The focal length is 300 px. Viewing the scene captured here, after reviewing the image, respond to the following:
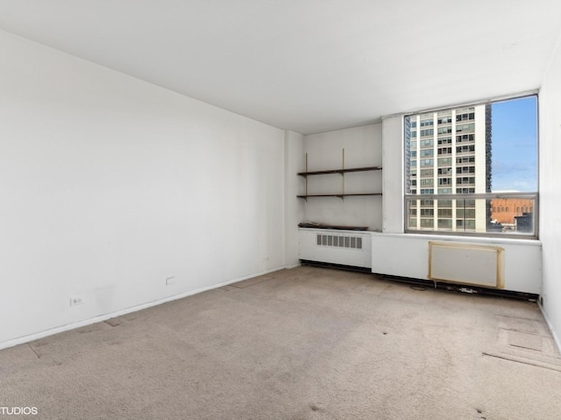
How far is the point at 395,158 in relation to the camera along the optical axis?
5155 millimetres

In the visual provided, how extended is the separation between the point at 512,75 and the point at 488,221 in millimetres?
2024

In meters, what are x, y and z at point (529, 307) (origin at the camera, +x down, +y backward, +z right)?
(1.19, -3.81, 3.06)

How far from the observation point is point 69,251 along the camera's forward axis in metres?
2.96

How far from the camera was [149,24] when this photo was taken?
8.21 feet

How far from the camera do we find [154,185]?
373 centimetres

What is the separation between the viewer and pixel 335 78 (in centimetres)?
361

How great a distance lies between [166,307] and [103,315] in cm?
69

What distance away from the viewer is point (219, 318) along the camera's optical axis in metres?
3.31

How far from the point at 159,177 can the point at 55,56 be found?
1.57 m

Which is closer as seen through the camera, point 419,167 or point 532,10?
point 532,10

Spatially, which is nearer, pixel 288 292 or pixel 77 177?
pixel 77 177

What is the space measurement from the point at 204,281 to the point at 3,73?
3.18 metres

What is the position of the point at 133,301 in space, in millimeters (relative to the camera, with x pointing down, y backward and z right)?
(1081, -3529, -1741)

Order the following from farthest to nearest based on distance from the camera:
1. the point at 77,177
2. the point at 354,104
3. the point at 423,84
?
the point at 354,104
the point at 423,84
the point at 77,177

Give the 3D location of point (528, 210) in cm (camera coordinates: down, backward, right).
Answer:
(1, -427, 341)

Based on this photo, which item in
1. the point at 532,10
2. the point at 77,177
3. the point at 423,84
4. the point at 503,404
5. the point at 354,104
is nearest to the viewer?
the point at 503,404

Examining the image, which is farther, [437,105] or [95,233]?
[437,105]

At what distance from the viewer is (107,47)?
113 inches

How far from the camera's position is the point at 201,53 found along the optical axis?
3000 millimetres

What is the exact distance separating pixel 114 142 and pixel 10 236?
1340 millimetres

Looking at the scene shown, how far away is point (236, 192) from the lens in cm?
497

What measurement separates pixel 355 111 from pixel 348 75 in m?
1.44
